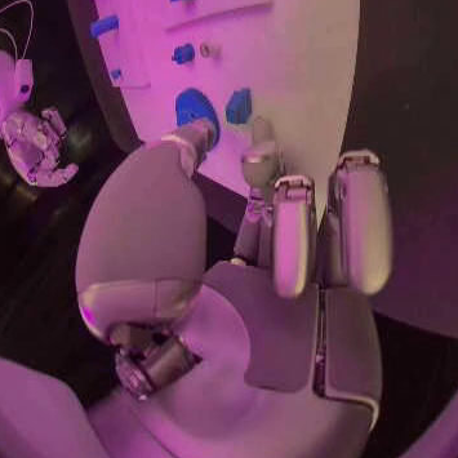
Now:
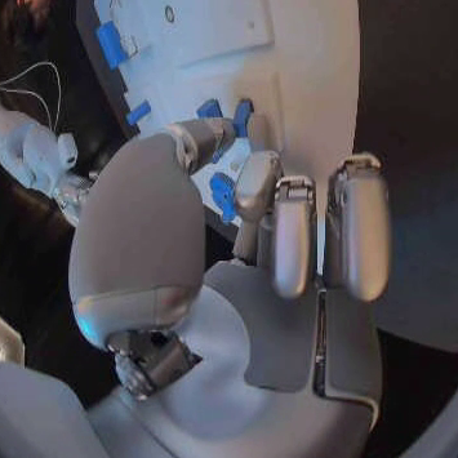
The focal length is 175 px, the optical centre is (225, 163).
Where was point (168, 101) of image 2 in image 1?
[138, 5]
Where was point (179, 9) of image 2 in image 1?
out of view
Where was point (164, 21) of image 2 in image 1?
out of view
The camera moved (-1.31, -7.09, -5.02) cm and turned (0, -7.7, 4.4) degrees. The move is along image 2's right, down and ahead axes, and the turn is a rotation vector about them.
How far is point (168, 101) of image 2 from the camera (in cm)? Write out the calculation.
In image 1: (138, 5)
Lens distortion: too large to triangulate
Depth by eye ≈ 21.6 cm
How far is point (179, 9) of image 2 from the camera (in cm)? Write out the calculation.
In image 1: out of view, so can't triangulate
Depth by eye ≈ 12.0 cm
